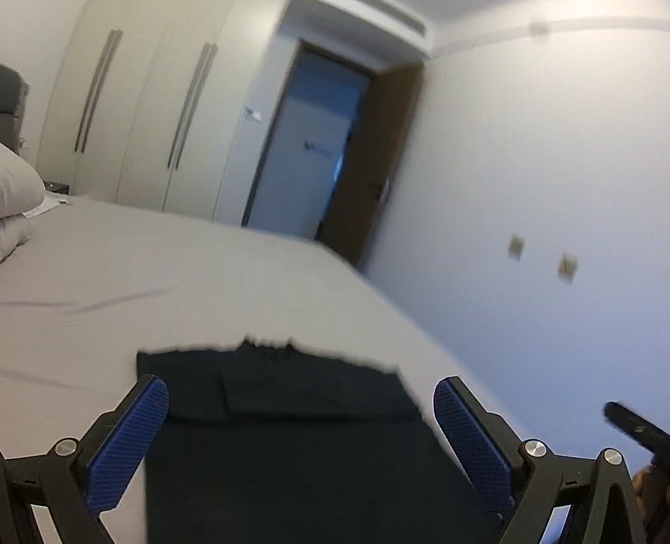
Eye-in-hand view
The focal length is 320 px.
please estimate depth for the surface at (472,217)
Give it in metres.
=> ~1.917 metres
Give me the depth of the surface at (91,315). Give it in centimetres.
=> ~51.5 centimetres
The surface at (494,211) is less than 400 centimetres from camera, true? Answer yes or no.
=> Yes
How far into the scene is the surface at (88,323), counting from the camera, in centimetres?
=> ~48.8 centimetres
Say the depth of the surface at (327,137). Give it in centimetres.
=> ~379.1 centimetres
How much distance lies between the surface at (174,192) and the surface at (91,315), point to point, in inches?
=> ~80.5 inches
